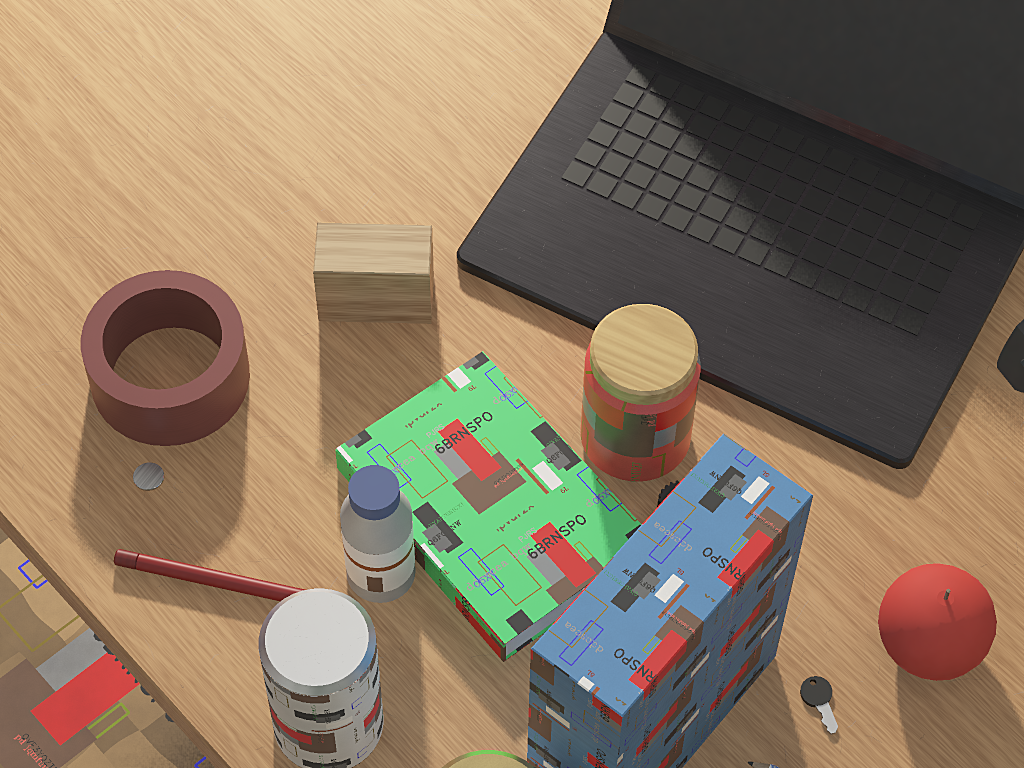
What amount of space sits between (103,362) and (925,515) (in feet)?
1.733

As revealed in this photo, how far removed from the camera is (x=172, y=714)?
1.522m

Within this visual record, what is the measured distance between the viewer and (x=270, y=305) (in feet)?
5.434

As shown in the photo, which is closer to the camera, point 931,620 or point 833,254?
point 931,620

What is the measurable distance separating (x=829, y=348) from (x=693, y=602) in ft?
1.182

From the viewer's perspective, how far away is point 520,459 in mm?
1569

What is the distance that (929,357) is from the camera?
5.332ft

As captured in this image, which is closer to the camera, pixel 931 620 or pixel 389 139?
pixel 931 620

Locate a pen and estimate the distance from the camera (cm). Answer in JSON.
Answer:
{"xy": [203, 575], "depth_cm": 154.2}

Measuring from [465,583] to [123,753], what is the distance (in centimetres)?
95.8

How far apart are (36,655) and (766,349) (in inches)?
42.04

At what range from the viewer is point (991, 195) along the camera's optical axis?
5.551 ft

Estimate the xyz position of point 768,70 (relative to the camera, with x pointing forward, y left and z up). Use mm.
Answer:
(1722, -177, 216)

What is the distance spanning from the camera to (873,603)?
1547mm

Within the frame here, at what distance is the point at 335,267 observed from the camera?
1.600 m

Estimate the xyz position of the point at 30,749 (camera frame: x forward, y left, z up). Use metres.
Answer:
(2.389, 0.461, -0.350)

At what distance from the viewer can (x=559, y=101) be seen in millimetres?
1730

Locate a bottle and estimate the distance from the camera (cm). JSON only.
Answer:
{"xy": [377, 535], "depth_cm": 147.4}
